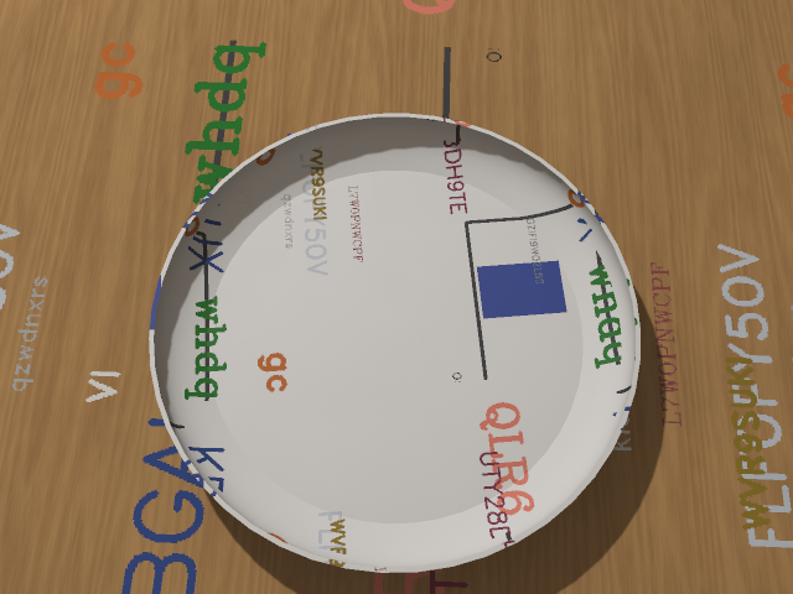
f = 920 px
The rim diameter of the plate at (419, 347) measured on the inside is 176 millimetres.
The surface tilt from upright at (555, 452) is 71°.
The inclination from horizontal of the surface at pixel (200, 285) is 23°.
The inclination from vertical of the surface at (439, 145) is 57°.
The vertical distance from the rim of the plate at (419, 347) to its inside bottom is 14 millimetres.
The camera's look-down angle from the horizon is 67°.
